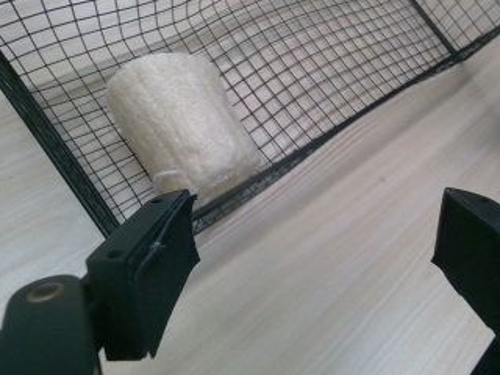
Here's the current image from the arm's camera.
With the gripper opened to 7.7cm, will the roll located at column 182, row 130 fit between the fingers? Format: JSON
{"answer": true}
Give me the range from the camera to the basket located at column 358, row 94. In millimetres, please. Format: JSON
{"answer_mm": 296}
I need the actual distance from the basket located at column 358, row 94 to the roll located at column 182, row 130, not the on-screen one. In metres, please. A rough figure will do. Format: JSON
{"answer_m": 0.18}
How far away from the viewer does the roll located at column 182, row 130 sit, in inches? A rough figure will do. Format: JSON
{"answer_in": 7}
